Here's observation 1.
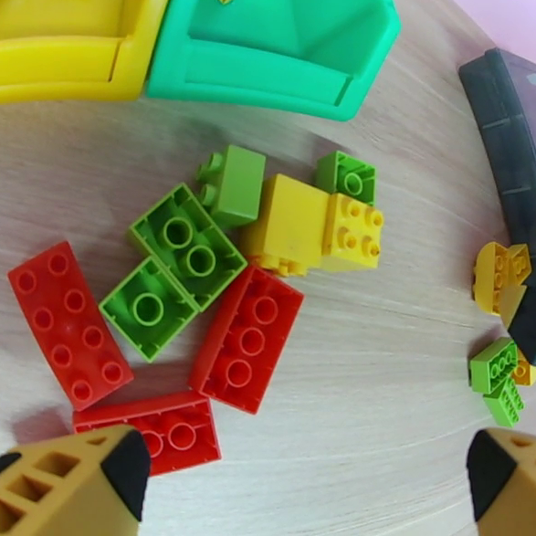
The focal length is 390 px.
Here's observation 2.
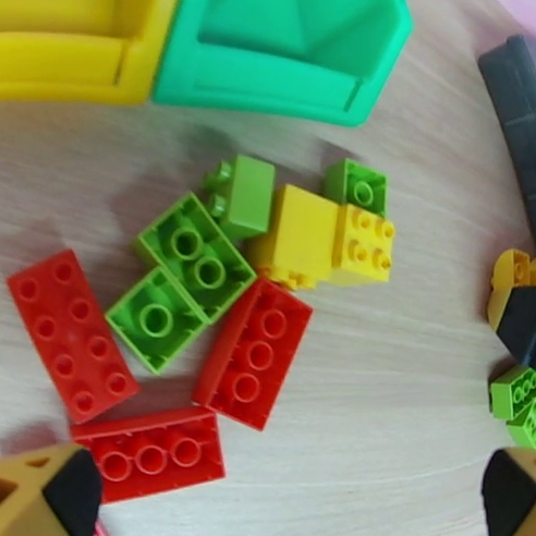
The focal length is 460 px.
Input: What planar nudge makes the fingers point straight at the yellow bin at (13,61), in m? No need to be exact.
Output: Left: 0.11 m, up: 0.09 m.
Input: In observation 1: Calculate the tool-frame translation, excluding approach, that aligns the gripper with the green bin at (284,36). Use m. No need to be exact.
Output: Left: 0.02 m, up: 0.12 m.
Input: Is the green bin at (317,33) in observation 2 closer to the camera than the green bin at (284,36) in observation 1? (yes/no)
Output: No.
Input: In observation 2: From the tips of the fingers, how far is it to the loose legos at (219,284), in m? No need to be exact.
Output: 0.12 m.
